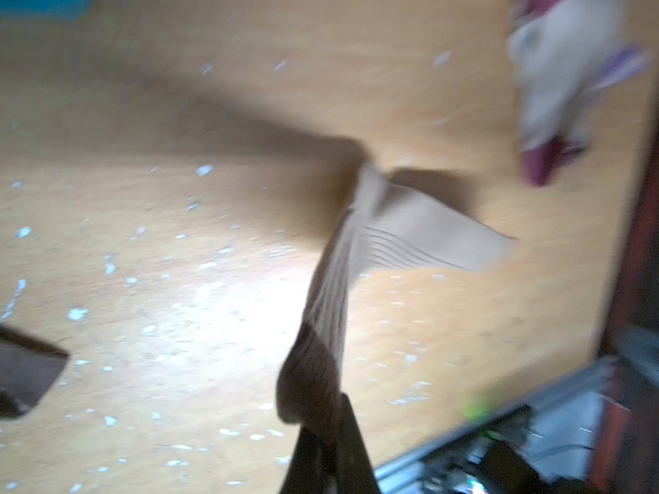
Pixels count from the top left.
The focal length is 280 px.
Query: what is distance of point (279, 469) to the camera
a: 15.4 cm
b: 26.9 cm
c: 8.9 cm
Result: b
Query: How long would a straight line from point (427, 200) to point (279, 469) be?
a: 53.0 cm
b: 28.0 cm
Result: b
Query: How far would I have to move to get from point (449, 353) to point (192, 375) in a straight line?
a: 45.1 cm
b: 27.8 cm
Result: b
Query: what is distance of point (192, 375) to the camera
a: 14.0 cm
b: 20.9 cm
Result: b
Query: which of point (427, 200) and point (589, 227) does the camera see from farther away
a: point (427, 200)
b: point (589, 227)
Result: b
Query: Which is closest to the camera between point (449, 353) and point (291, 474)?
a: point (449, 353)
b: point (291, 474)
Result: b
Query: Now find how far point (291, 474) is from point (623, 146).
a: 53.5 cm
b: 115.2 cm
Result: a
